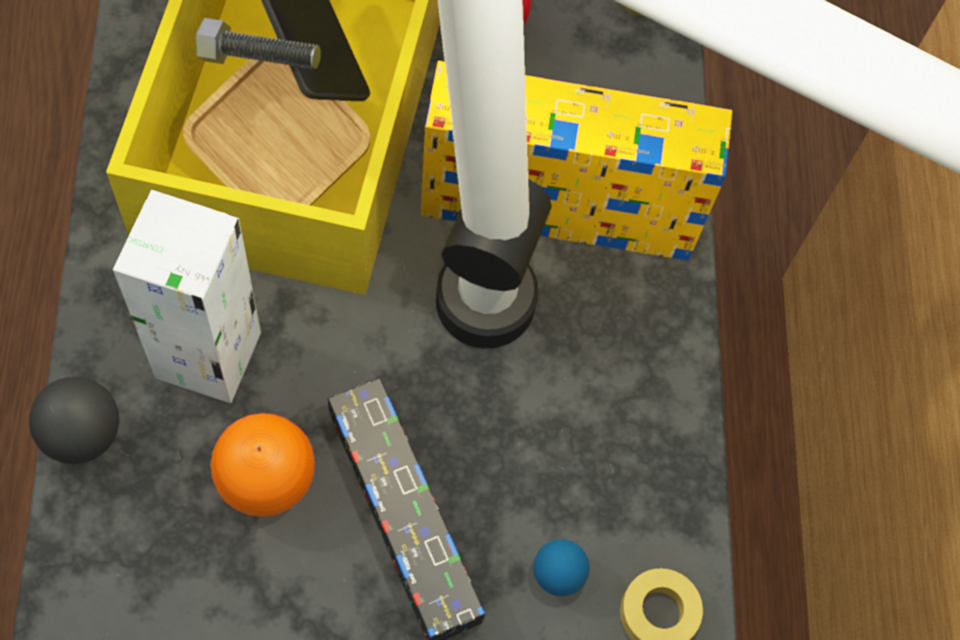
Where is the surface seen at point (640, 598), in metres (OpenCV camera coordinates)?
(0.121, 0.210, 1.118)

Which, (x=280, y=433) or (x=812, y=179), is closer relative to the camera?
(x=280, y=433)

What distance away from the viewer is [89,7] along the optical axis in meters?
2.103

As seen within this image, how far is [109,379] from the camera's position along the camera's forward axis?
1.181 meters

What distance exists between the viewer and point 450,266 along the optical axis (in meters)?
1.105

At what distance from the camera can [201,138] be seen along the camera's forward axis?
4.037 feet

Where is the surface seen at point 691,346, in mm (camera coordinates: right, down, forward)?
(175, 22, 1224)

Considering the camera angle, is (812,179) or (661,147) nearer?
(661,147)

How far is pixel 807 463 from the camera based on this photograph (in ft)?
6.057

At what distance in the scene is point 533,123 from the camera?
44.36 inches

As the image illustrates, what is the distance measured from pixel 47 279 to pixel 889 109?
1404mm

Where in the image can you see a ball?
(561, 567)

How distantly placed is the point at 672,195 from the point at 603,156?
0.073 metres

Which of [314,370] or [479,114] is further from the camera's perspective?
[314,370]

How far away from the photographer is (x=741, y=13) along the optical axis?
29.66 inches

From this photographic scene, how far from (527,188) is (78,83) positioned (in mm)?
1191

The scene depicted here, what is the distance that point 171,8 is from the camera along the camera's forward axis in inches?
46.50

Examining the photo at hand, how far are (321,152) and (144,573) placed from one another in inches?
14.63
